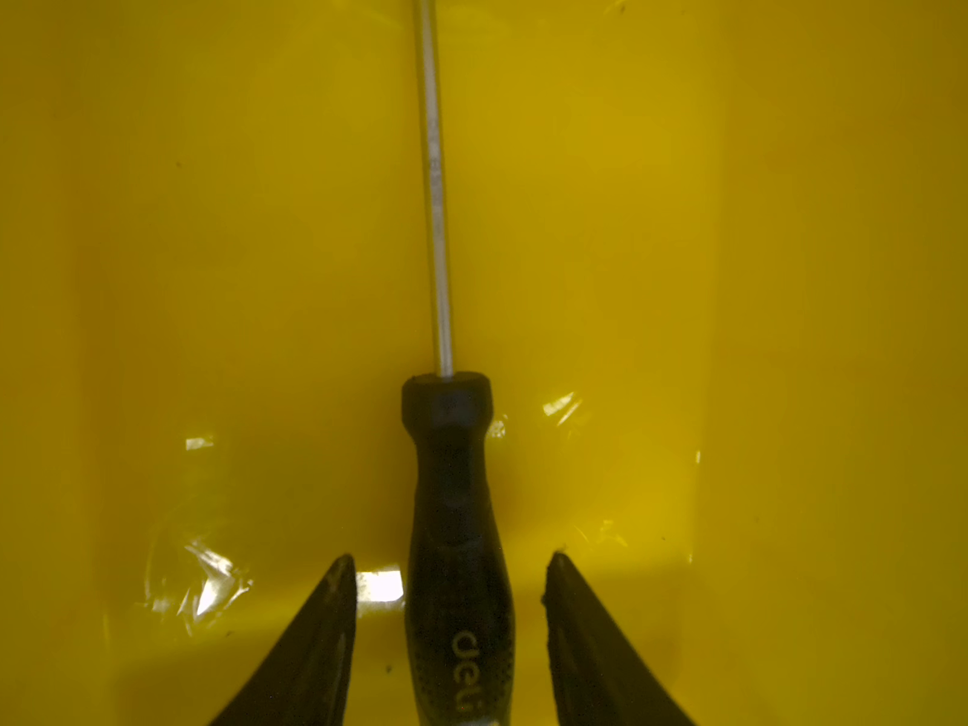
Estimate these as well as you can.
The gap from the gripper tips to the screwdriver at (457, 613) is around 0.006 m.
